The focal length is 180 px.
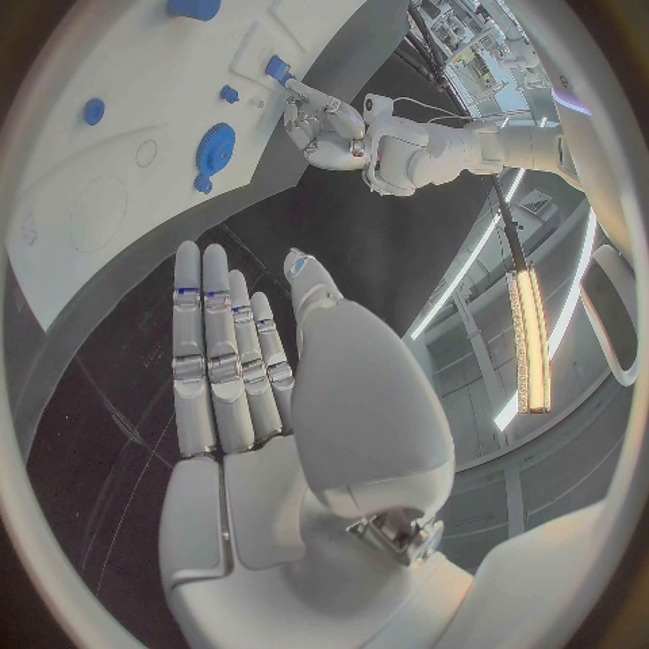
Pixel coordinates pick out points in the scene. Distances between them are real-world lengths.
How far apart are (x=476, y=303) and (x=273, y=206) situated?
3347mm

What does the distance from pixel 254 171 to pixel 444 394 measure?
10.564ft

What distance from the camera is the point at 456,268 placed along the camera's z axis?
249.3 centimetres

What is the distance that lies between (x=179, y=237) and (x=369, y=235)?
1004 millimetres

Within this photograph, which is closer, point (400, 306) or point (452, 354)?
point (400, 306)

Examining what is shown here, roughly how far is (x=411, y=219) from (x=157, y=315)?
4.649 feet

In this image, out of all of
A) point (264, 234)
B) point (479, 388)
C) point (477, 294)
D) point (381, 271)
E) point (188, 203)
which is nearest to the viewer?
point (188, 203)

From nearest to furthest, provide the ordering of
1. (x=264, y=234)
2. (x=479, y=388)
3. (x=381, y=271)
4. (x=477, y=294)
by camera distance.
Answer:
(x=264, y=234) → (x=381, y=271) → (x=479, y=388) → (x=477, y=294)

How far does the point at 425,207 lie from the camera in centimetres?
98.3

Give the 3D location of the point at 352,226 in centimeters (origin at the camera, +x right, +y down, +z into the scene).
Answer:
(19.7, -45.2, 99.1)

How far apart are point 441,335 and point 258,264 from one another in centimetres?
299.0

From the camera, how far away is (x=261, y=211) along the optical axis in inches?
34.01

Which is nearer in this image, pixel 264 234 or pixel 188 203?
pixel 188 203

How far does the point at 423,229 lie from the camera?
1040 millimetres

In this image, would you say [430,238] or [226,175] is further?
[430,238]

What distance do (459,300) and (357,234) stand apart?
245.4 centimetres

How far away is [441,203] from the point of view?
97.5 cm

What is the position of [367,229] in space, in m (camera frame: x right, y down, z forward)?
(0.290, -0.450, 1.007)

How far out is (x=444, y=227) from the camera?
1.04m

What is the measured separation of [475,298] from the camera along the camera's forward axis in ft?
8.25

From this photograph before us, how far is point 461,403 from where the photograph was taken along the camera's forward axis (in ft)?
6.97

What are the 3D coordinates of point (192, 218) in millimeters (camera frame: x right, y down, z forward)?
(-212, -143, 245)

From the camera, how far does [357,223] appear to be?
0.99m
